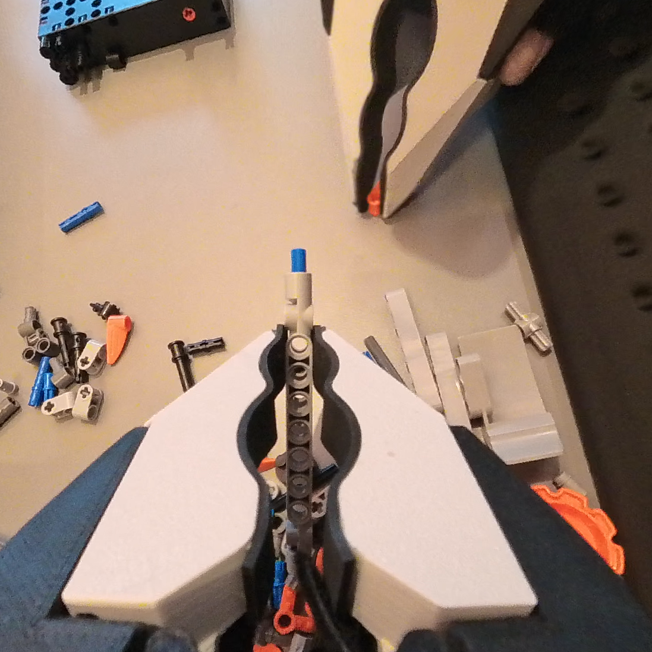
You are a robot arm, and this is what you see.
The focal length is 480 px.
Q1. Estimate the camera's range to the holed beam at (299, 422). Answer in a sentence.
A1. Along the camera's viewing axis, the holed beam at (299, 422) is 12.6cm out.

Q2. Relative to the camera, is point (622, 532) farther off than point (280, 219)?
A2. nope

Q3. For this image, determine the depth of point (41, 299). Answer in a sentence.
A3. The camera depth at point (41, 299) is 23.6cm.

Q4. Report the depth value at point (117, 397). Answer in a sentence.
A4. The distance between the lens and point (117, 397) is 20.8cm.

